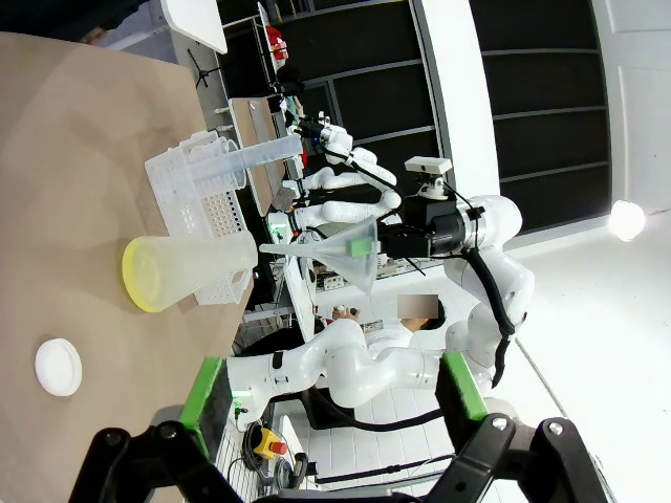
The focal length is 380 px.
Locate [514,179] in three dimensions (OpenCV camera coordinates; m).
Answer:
(2.436, -1.061, 4.662)

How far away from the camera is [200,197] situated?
0.56 m

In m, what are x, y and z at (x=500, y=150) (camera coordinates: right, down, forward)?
(2.166, -1.402, 4.476)

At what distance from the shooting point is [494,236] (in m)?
0.59

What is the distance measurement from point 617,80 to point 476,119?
2489 millimetres

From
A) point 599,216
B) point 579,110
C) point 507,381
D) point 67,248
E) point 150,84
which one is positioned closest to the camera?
point 67,248

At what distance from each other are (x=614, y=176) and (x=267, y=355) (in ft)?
20.13

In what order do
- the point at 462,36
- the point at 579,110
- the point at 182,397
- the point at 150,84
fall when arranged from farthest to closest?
the point at 579,110, the point at 462,36, the point at 150,84, the point at 182,397

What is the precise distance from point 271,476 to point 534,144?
5006 mm

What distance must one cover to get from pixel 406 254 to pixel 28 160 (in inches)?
19.09

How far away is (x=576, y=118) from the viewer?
4.34 metres

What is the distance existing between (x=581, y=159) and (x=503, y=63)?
190.3 cm

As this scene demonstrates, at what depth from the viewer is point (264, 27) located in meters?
3.32

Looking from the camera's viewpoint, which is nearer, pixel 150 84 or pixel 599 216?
pixel 150 84

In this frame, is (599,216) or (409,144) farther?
(599,216)

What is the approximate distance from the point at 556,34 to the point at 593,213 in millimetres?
2817

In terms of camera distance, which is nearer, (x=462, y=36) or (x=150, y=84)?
(x=150, y=84)

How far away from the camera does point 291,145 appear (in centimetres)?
58.1

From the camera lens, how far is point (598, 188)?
15.804 ft

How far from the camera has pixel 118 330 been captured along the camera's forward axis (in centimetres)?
39.2

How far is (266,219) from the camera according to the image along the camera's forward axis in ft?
6.34

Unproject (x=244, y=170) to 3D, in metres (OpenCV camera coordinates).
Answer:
(-0.146, -0.144, 0.598)

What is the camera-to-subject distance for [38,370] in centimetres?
24.7
